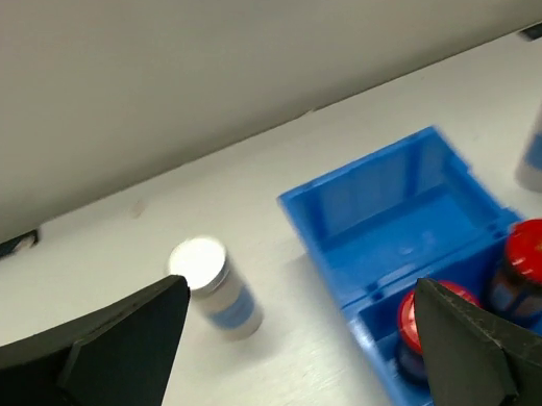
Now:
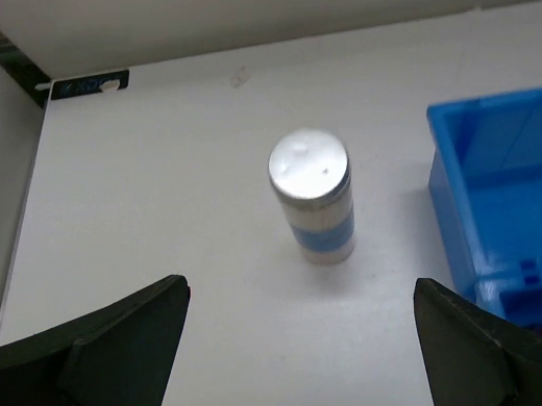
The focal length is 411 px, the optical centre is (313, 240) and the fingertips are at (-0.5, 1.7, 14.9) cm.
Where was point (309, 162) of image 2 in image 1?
[195, 262]
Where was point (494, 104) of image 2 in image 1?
[322, 183]
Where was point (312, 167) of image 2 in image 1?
[198, 264]
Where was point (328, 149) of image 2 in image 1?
[208, 248]
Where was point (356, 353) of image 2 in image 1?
[286, 401]
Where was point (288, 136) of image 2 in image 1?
[176, 248]
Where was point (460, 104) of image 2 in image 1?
[299, 189]
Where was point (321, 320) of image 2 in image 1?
[251, 383]
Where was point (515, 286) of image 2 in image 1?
[367, 304]
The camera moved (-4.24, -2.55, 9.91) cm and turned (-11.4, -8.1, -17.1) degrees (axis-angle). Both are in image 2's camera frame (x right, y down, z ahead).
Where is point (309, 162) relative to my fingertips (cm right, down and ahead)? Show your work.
In image 1: (195, 262)
Lens distortion: small
Corrected for the turn = (195, 262) rotated by (11.4, 8.1, 17.1) degrees = (265, 155)
Disparity in x = 265 − 309 = -44 px
Pixels from centre = 265 − 313 = -48 px
Depth = (focal length × move right − pixels from centre × move ahead) ÷ disparity = (411 × (-4.24) − (-48) × 9.91) ÷ (-44) = (-1742.64 − (-475.68)) ÷ (-44) = -1266.96 ÷ (-44) = 28.8 cm
Right of the camera = (x − centre x) × depth ÷ focal length = (309 − 313) × 28.8 ÷ 411 = -0.3 cm
Down from the camera = (y − centre y) × depth ÷ focal length = (162 − 240) × 28.8 ÷ 411 = -5.5 cm
Offset = (right, down, depth) − fingertips = (-0.3, -5.5, 28.8) − (-0.5, 1.7, 14.9) = (0.2, -7.2, 13.9) cm
If I closed now, would that point be between the fingertips? no
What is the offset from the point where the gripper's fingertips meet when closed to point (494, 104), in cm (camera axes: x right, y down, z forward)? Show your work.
In image 1: (322, 183)
Lens distortion: small
Corrected for the turn = (322, 183) rotated by (11.4, 8.1, 17.1) degrees = (412, 110)
Disparity in x = 412 − 494 = -82 px
Pixels from centre = 412 − 313 = 99 px
Depth = (focal length × move right − pixels from centre × move ahead) ÷ disparity = (411 × (-4.24) − 99 × 9.91) ÷ (-82) = (-1742.64 − 981.09) ÷ (-82) = -2723.73 ÷ (-82) = 33.2 cm
Right of the camera ≈ 14.8 cm
Down from the camera ≈ -11.1 cm
Offset = (right, down, depth) − fingertips = (14.8, -11.1, 33.2) − (-0.5, 1.7, 14.9) = (15.3, -12.8, 18.3) cm
If I closed now, would that point be between the fingertips? no
